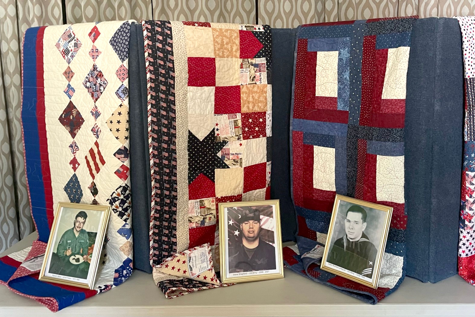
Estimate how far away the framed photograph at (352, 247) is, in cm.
144.4
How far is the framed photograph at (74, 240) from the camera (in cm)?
143.7
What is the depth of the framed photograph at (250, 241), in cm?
150.1
